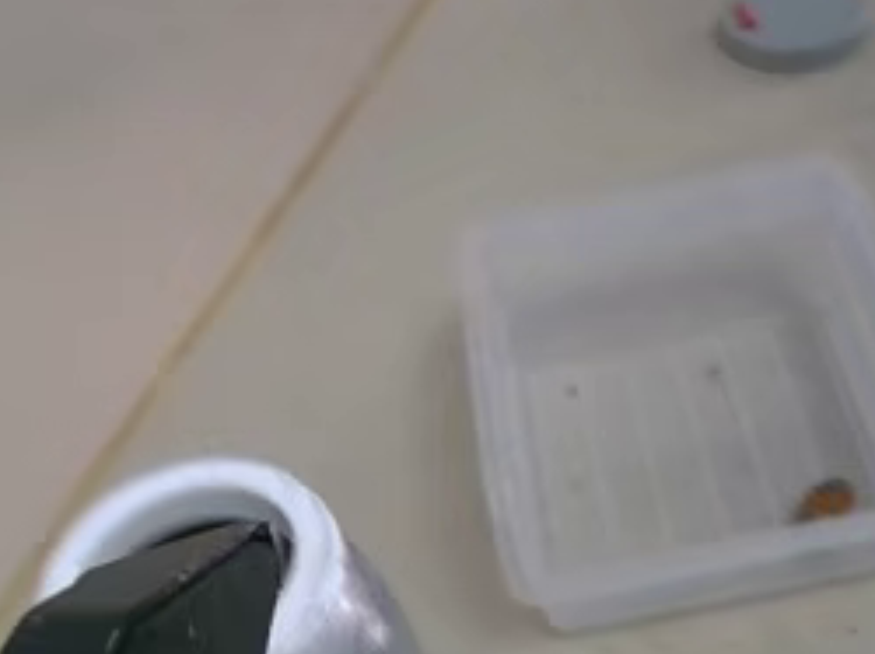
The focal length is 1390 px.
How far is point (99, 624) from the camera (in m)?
0.077
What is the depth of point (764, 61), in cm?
41.6
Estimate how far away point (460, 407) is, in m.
0.338
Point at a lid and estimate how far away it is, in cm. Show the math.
Position in the image: (789, 19)
Opposite edges: (715, 30), (865, 15)
Apparent size = √((865 − 715)² + (30 − 15)²) = 151 px
True size ≈ 4.7 cm
Depth = focal length × true size / apparent size = 1390 × 4.7 / 151 = 43.3 cm
